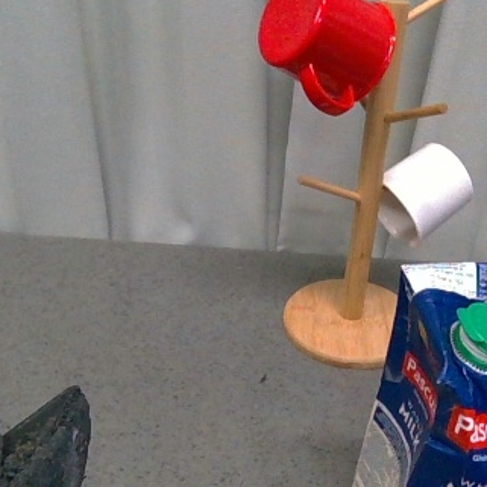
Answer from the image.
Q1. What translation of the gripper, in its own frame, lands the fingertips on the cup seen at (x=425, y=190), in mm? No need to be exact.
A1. 111 mm right, then 108 mm down, then 405 mm forward

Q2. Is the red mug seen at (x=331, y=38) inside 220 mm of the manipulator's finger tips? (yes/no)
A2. No

